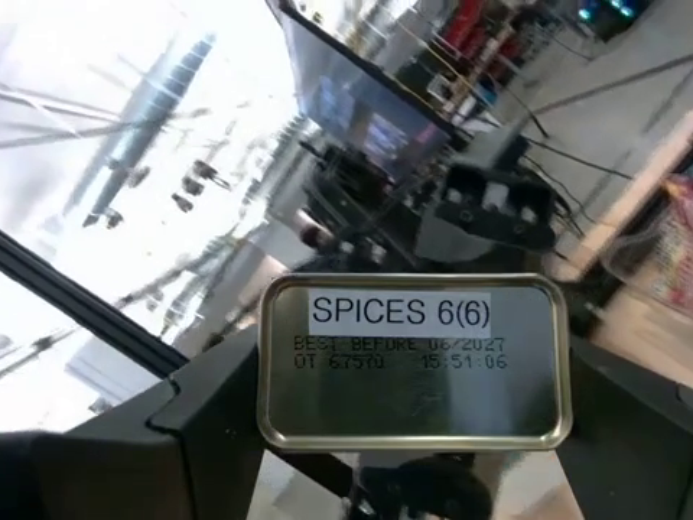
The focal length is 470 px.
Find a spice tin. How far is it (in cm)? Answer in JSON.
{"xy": [416, 358], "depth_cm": 8.7}
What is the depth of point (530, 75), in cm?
542.3
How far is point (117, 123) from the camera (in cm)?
338.9
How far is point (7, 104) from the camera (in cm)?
262.8
